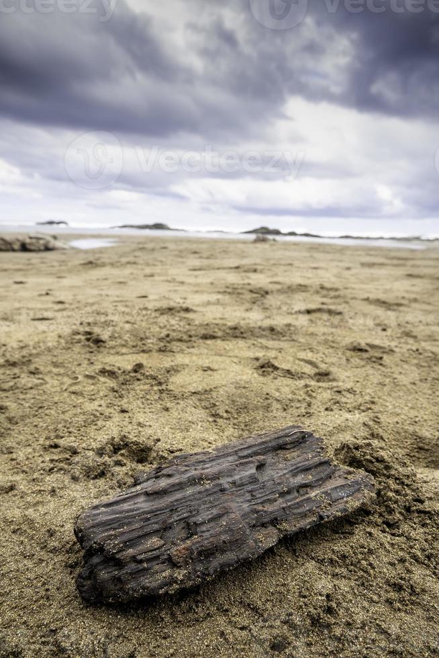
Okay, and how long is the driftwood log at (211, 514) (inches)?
I'd guess 14.6 in.

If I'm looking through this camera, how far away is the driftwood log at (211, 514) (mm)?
Its depth is about 562 mm.

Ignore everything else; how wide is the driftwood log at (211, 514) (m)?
0.148 m, roughly.

